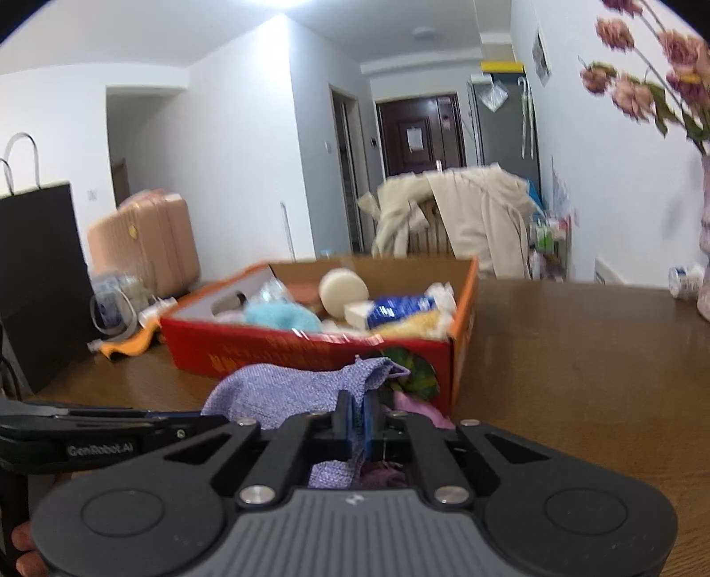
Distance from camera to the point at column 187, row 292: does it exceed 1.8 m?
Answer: No.
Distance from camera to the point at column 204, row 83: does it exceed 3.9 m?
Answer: No.
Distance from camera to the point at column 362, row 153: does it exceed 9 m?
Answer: No.
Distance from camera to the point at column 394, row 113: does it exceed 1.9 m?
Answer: Yes.
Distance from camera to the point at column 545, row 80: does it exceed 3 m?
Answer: No.
